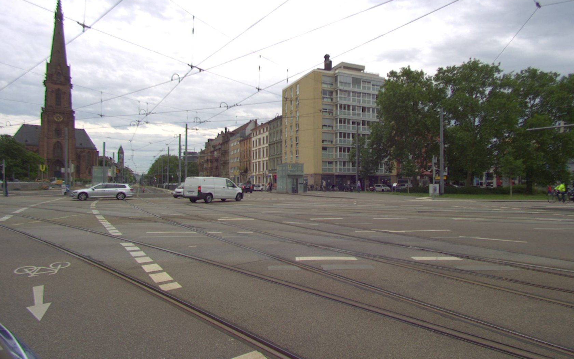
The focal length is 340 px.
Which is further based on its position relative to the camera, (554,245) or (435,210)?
(435,210)

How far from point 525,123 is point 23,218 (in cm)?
6059

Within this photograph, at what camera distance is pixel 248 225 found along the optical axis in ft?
39.0

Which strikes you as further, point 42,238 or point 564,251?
point 42,238

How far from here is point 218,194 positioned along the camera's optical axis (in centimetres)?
2587

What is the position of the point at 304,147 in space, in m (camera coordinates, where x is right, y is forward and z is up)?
(3.55, 68.36, 6.28)

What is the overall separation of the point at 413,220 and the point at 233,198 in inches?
643

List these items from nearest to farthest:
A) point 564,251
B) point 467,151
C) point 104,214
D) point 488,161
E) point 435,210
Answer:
point 564,251
point 104,214
point 435,210
point 467,151
point 488,161

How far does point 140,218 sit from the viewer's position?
14223mm

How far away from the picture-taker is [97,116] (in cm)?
2113

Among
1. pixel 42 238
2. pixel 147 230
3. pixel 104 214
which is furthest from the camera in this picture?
pixel 104 214

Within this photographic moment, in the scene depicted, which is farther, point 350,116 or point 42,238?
point 350,116

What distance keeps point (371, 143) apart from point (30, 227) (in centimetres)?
5229

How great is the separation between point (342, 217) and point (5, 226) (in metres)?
12.2

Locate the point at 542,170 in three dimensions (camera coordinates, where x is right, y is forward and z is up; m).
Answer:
(38.81, 51.43, 1.35)

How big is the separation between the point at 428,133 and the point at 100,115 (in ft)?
144

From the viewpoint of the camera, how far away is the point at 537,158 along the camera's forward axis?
45620mm

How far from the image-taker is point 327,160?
2606 inches

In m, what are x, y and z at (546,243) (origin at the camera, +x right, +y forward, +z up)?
(6.23, 8.15, -1.49)

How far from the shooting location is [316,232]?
1022 centimetres

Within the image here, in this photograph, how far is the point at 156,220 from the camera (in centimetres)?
1354

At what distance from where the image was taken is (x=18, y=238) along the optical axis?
897 cm

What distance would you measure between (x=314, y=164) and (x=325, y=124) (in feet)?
25.8
